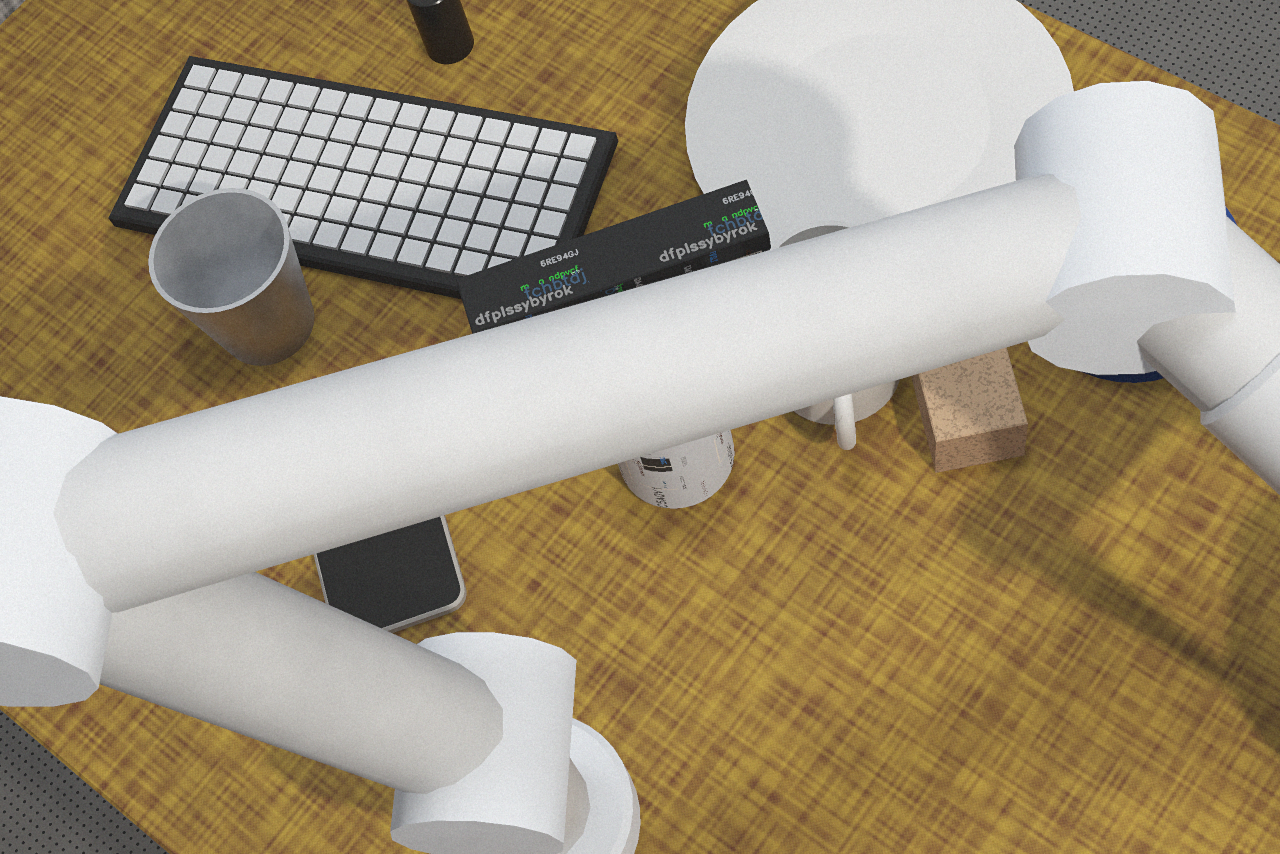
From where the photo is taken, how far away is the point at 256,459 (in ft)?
1.965

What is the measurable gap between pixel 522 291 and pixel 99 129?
0.380m

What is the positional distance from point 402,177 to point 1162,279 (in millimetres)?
588

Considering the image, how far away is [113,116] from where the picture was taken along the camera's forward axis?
46.54 inches

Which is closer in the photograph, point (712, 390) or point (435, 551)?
point (712, 390)

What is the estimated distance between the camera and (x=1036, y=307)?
0.651 m

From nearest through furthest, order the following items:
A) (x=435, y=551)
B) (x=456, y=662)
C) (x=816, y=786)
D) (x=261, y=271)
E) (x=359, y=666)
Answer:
(x=359, y=666) < (x=456, y=662) < (x=816, y=786) < (x=435, y=551) < (x=261, y=271)

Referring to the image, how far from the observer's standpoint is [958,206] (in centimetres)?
65.7

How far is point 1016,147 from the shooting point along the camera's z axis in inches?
27.65

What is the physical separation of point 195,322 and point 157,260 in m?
0.042

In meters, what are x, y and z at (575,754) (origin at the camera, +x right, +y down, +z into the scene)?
(-0.033, 0.167, 0.908)

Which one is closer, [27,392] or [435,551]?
[435,551]

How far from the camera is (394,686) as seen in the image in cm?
71.9

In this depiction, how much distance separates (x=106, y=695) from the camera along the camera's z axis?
99.8 cm

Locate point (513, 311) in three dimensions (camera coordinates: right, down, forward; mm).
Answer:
(-69, -63, 967)

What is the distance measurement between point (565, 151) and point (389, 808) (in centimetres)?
41.1

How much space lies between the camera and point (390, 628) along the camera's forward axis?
38.72 inches
